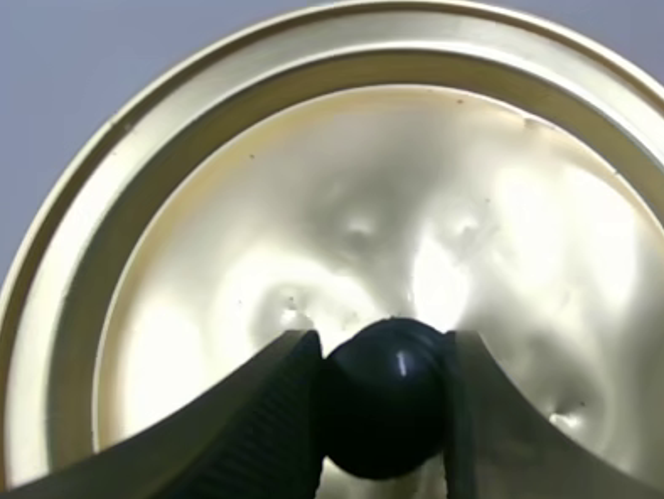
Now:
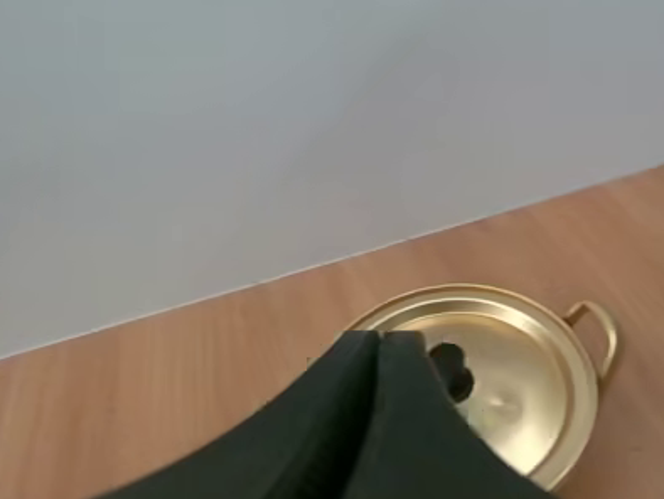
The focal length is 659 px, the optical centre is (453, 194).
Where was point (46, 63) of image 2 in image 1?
[3, 145]
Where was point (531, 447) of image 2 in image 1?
out of view
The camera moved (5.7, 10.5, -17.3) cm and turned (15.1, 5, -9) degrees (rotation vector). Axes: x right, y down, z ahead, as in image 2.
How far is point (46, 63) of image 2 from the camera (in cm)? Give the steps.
In image 1: (3, 145)
Lens distortion: too large to triangulate
Estimated depth ≈ 42.9 cm
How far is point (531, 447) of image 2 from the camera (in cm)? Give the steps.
In image 1: out of view, so can't triangulate
Estimated depth ≈ 35.1 cm
